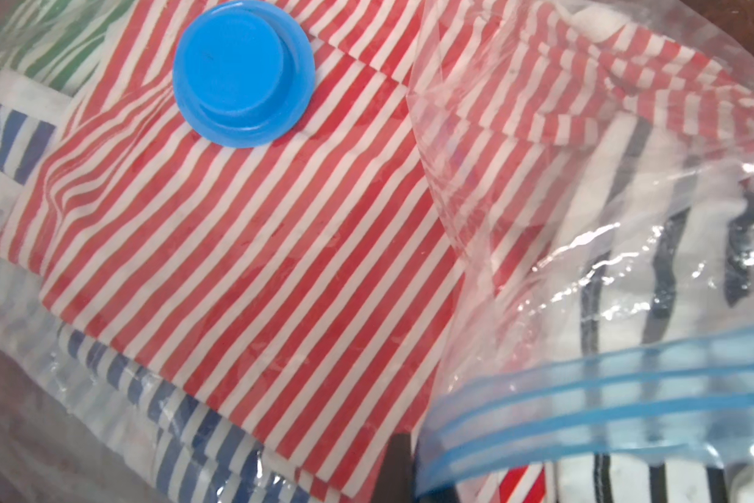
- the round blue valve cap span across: 4.8 centimeters
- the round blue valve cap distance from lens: 14.1 centimeters
